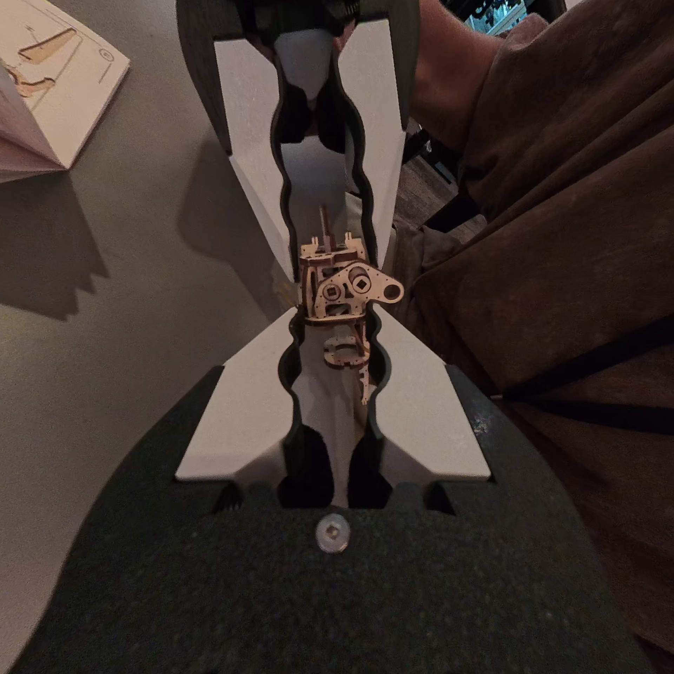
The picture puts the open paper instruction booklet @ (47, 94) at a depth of 5.6 inches.
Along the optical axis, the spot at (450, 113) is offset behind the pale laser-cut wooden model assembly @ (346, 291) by 5.9 inches.
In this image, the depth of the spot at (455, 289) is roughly 11.8 inches.
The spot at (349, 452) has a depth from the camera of 8.6 inches.
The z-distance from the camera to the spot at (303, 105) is 5.9 inches.
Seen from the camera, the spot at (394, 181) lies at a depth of 5.4 inches.
